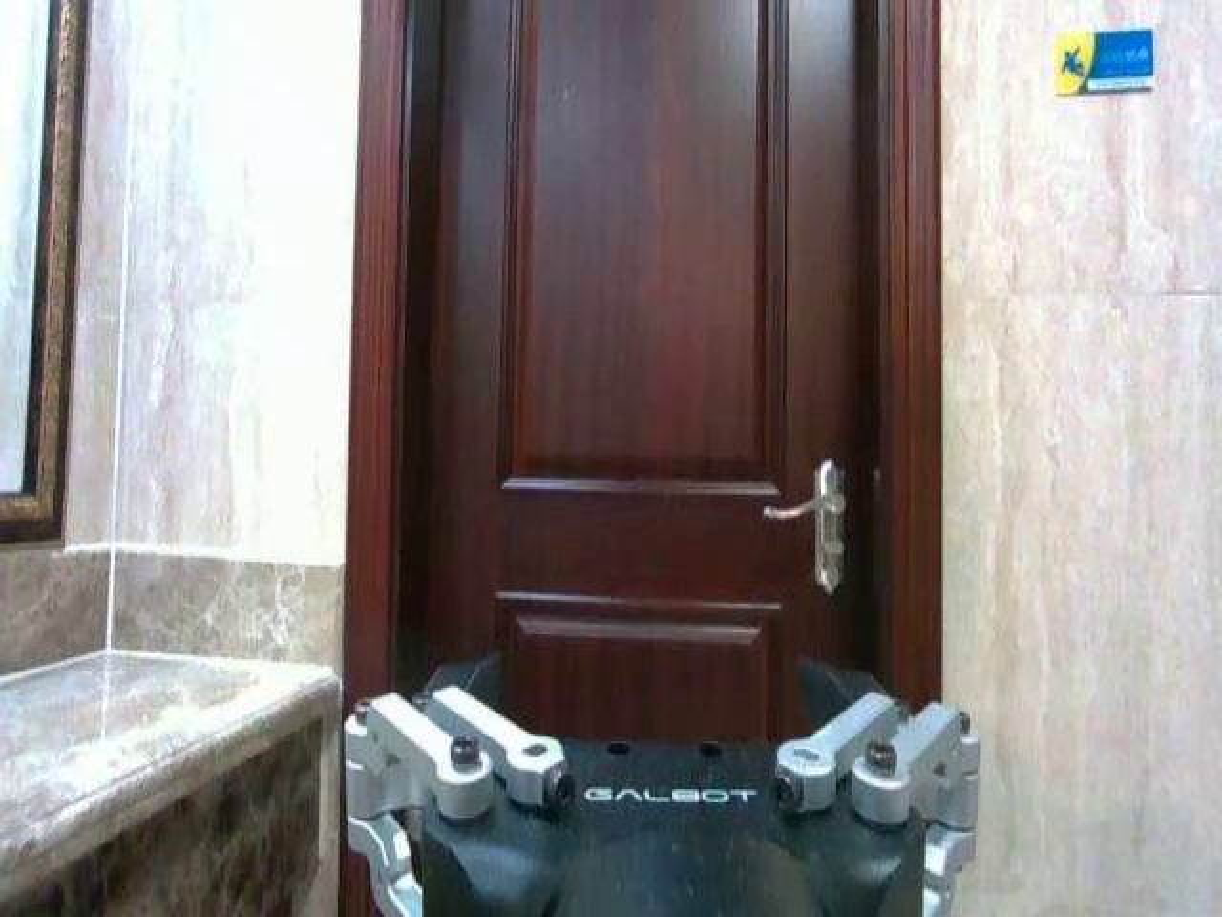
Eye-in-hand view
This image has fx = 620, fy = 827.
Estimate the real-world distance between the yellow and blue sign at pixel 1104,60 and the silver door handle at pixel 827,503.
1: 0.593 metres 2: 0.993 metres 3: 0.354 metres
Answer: 1: 0.593 metres
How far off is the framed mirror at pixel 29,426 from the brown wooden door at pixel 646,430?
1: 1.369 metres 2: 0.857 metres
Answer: 2: 0.857 metres
